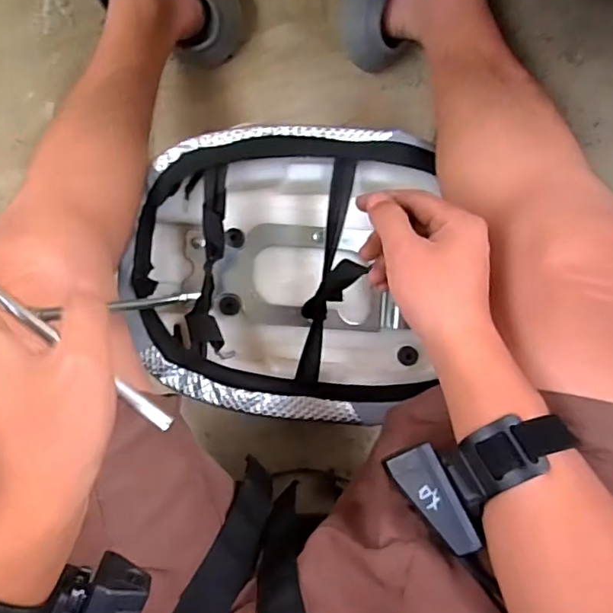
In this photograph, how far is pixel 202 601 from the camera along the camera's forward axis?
34.4 centimetres

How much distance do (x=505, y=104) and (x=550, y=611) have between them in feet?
1.23

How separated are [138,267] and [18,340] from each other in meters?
0.28

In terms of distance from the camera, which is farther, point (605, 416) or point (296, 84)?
point (296, 84)

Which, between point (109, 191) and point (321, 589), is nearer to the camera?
point (321, 589)

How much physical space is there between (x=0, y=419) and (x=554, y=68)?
677mm

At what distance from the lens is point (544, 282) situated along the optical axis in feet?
1.23

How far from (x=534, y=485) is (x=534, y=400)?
4.9 cm

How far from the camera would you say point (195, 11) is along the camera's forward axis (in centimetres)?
60.3

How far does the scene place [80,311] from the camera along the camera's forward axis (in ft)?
0.80

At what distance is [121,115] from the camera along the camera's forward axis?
0.48 m

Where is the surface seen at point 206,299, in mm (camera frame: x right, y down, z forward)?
(-96, -6, 496)

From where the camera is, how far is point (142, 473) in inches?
14.19

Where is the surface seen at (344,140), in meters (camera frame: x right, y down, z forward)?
(0.032, -0.151, 0.511)

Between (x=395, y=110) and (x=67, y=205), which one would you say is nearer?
(x=67, y=205)

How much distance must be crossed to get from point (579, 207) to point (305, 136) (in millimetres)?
235

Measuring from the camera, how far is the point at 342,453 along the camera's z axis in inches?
25.39

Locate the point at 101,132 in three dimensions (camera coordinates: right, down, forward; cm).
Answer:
(-18.2, -15.3, 46.4)

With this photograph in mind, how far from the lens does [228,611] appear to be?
345mm

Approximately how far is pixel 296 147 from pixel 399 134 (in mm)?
96

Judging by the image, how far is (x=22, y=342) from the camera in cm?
22.1

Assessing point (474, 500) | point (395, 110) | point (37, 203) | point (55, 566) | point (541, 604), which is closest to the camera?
point (55, 566)

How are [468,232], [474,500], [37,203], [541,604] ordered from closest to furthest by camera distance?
[541,604], [474,500], [468,232], [37,203]
